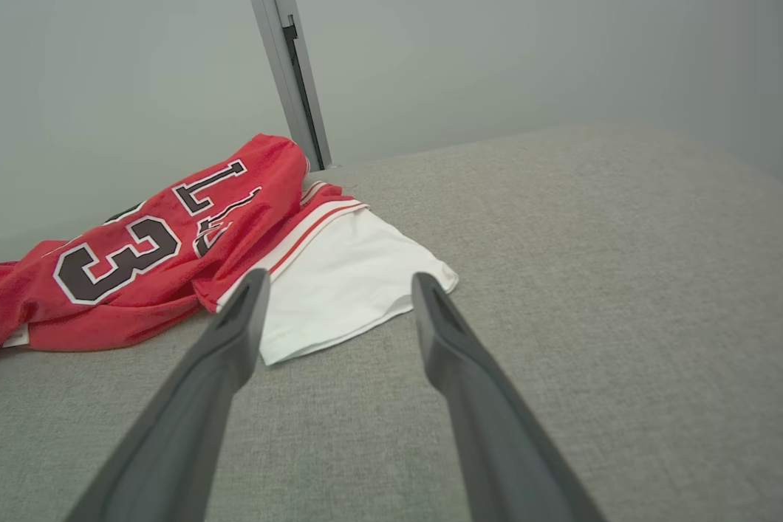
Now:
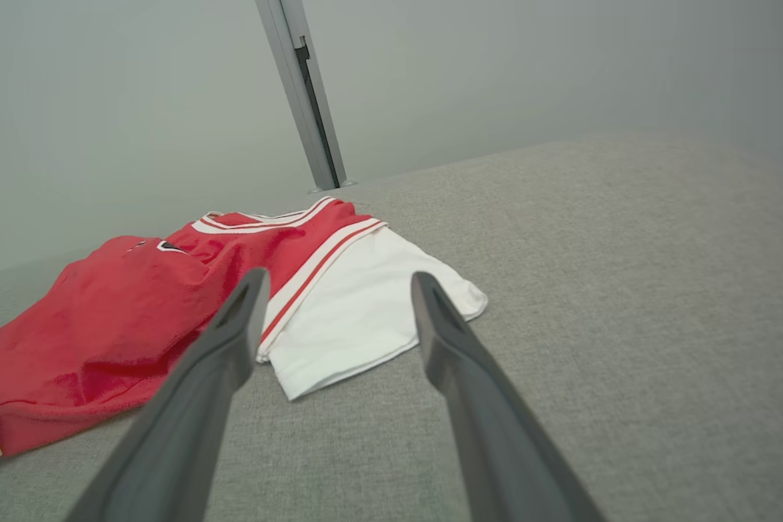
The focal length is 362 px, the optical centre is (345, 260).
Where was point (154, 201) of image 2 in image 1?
[134, 178]
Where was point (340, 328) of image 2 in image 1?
[318, 302]
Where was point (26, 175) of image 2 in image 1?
[1, 146]
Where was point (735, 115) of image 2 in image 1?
[708, 114]
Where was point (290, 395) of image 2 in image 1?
[268, 361]
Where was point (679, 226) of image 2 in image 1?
[641, 215]
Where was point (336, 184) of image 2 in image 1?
[320, 163]
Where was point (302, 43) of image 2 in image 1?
[290, 22]
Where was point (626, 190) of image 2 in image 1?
[596, 180]
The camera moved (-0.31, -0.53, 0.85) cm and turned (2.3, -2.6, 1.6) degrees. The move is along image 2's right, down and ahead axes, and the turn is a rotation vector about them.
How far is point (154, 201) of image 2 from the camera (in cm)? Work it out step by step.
In image 1: (134, 178)
Lens distortion: small
With the camera's turn undone = (134, 178) rotated by (-2.3, 2.6, -1.6) degrees = (155, 200)
Parallax in x = 155 - 154 = 1 px, too small to triangulate
Depth ≈ 76.3 cm
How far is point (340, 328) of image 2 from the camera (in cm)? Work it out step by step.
In image 1: (318, 302)
Lens distortion: small
With the camera's turn undone = (318, 302) rotated by (-2.3, 2.6, -1.6) degrees = (336, 317)
Parallax in y = 317 - 328 = -11 px
Pixels from centre = 317 - 260 = 57 px
Depth = (focal length × move down - pixels from centre × move ahead) / parallax = (362 × (-0.53) - 57 × 0.85) / (-11) = (-191.86 - 48.45) / (-11) = -240.31 / (-11) = 21.8 cm
